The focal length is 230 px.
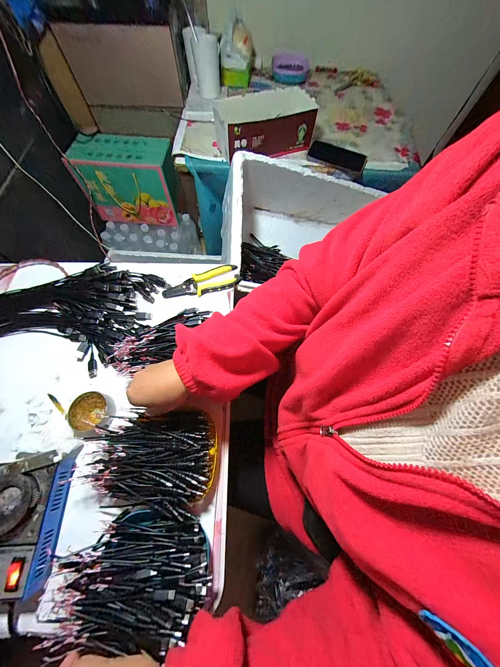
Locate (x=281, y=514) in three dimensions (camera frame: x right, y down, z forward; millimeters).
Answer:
(57, 325, 408)

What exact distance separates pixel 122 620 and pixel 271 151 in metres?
0.973

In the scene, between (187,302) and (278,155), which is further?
(278,155)

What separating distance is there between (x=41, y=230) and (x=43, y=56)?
0.487 m

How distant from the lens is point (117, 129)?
78.5 cm

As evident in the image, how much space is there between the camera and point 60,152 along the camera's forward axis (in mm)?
706

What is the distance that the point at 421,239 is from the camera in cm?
17.0

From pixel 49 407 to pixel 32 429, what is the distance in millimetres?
38

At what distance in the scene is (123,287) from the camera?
0.472 metres

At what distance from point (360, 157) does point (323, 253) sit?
0.606 metres

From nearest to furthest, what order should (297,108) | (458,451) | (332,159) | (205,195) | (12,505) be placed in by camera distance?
(458,451) < (12,505) < (297,108) < (332,159) < (205,195)

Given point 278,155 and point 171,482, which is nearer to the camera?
point 171,482

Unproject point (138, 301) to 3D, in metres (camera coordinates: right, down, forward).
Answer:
(-0.235, -0.067, 0.478)

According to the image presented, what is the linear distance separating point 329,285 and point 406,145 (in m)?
0.819

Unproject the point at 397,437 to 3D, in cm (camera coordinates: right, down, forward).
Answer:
(12.7, 8.9, 19.5)

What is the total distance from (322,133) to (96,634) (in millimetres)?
1082

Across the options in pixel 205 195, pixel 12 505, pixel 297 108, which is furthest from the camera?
pixel 205 195

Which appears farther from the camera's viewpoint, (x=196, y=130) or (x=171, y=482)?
(x=196, y=130)

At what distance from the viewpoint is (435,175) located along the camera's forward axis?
178 millimetres

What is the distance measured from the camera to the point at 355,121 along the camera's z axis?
77.0cm

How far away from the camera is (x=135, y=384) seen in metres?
0.310

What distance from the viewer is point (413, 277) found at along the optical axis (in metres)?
0.180

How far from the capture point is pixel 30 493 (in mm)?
312
